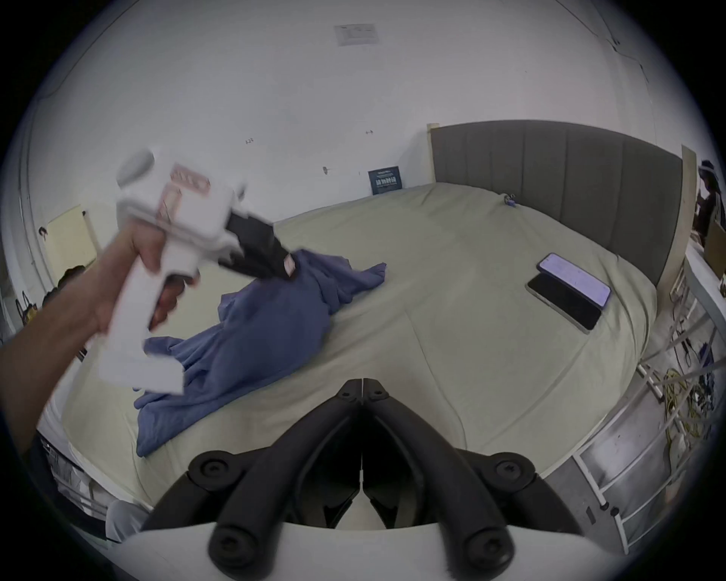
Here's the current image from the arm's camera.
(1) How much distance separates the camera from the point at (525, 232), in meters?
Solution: 0.416m.
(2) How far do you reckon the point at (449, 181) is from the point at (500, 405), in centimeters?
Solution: 100.4cm.
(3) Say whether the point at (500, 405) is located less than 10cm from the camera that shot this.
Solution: No.
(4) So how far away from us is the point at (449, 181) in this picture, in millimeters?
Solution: 896mm.
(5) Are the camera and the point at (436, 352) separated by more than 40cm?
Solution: No.
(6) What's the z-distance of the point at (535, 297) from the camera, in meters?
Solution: 0.279m.
